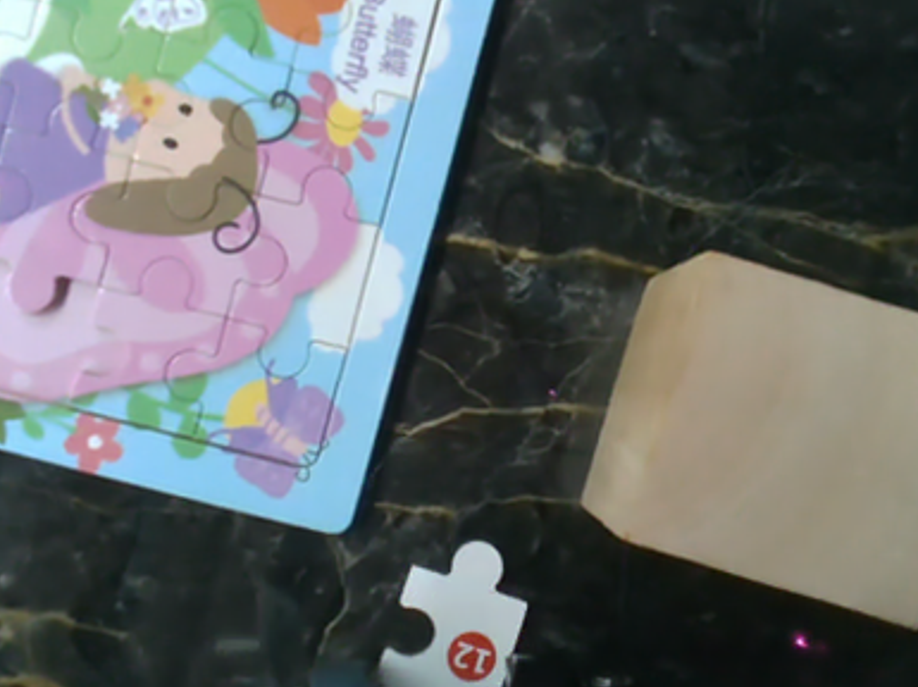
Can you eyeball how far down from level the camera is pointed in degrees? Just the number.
88
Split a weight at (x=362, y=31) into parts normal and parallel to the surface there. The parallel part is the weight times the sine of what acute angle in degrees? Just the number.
1
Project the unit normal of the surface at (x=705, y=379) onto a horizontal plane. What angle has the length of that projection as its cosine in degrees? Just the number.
88
